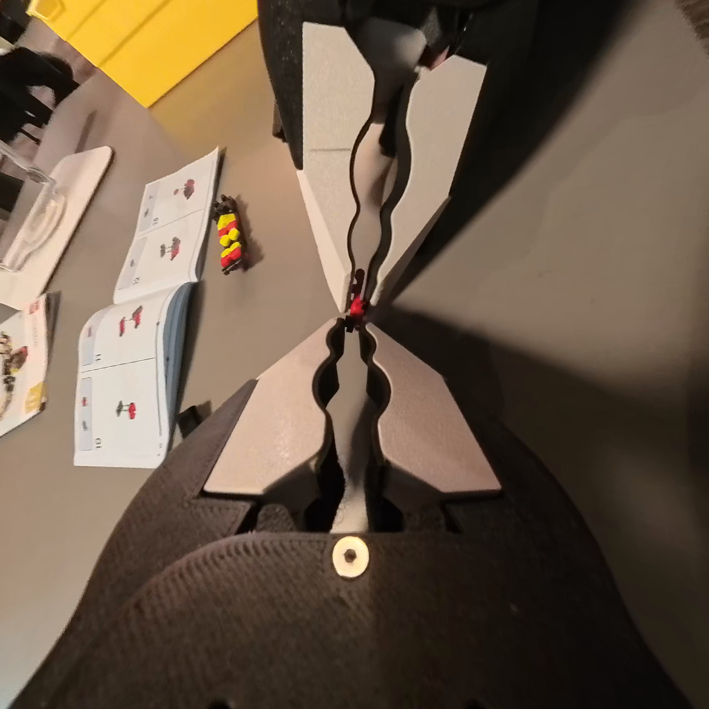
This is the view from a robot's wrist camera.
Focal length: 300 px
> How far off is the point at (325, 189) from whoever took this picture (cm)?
11.7 centimetres
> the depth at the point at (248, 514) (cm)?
6.0 centimetres
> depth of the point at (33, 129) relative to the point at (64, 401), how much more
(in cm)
208.8 centimetres
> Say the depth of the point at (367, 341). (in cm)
12.5 centimetres
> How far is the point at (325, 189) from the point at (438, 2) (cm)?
6.5 centimetres
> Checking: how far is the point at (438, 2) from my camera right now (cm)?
9.5 centimetres
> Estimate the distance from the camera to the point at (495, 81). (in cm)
10.8 centimetres
